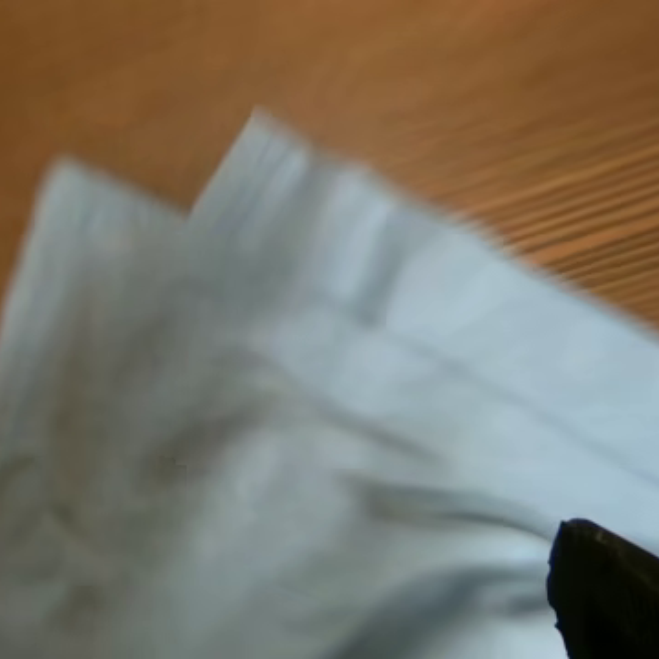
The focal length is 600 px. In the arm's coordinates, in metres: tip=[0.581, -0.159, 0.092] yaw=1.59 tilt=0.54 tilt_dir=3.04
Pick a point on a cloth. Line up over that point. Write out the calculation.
Cloth: at (308, 403)
Spot straight below the gripper: (247, 461)
Gap right in the picture ≈ 0.019 m
Gap up in the picture ≈ 0.019 m
Picture right, in the arm's axes = (cos(yaw), sin(yaw)) = (cos(1.59), sin(1.59)) = (-0.019, 1.000)
Picture up, in the arm's axes = (-sin(yaw), cos(yaw)) = (-1.000, -0.019)
Move = gap right × picture right + gap up × picture up = 0.019 × (-0.019, 1.000) + 0.019 × (-1.000, -0.019) = (-0.019, 0.019) m
Goal = tip + move = (0.581, -0.159) + (-0.019, 0.019) = (0.562, -0.140) m
Distance to move = √((-0.019)² + 0.019²) = 0.027 m
Lined up before the move (within 0.02 m)? 0.027 ≥ 0.02, so no
